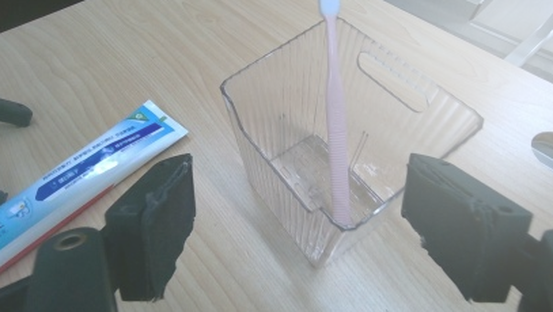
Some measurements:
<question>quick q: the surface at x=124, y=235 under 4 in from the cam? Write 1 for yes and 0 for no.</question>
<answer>1</answer>
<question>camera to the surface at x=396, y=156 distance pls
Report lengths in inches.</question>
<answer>8.1 in</answer>
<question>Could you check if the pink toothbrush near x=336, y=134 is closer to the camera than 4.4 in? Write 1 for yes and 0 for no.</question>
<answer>0</answer>
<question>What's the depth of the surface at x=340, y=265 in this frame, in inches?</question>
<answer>8.6 in</answer>
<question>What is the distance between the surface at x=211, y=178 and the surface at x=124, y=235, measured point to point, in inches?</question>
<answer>7.7 in</answer>
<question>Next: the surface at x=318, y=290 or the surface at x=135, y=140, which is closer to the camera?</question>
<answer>the surface at x=318, y=290</answer>
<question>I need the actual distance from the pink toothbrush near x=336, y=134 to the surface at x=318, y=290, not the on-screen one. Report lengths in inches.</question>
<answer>4.4 in</answer>
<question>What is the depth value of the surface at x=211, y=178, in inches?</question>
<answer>10.2 in</answer>
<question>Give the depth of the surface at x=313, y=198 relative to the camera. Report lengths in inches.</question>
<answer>9.6 in</answer>
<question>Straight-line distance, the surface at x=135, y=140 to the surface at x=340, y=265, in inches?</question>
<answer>7.9 in</answer>
